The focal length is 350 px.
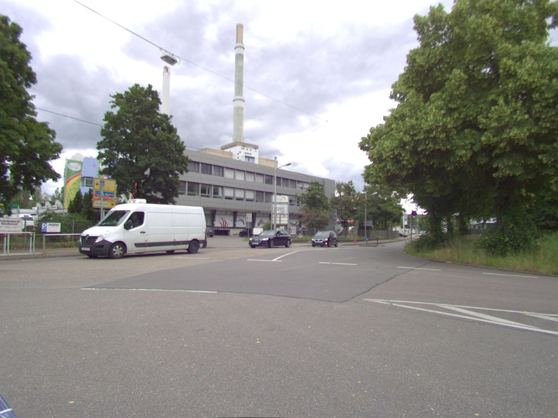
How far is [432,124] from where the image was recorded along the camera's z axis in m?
15.3

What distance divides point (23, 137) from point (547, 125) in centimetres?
2275

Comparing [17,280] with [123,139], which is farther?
[123,139]

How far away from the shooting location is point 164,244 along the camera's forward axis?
15635mm

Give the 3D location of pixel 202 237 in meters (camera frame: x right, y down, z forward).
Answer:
(-4.00, 1.44, 17.82)

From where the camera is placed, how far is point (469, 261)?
16602 mm

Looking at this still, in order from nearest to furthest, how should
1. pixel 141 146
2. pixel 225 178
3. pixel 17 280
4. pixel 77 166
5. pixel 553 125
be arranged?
pixel 17 280 < pixel 553 125 < pixel 141 146 < pixel 77 166 < pixel 225 178

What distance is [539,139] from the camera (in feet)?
47.6

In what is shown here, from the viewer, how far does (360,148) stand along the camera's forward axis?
2922 cm

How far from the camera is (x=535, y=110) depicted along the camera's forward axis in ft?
46.7

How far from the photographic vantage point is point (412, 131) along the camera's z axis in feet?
54.1

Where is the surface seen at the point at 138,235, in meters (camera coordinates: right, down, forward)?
(-6.04, 1.11, 14.52)

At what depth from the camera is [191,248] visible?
17181 mm

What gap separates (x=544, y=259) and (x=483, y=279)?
6.02 meters

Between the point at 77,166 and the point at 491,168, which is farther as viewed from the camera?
the point at 77,166

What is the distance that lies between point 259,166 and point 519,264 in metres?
50.9

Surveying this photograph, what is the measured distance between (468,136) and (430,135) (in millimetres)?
1707

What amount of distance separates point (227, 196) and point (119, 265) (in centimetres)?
4560

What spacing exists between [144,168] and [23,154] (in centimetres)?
780

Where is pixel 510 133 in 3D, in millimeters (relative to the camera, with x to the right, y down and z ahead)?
(8579, -2759, 13699)

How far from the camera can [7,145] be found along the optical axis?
616 inches

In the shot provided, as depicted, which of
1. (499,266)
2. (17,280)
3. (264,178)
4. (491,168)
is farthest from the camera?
(264,178)
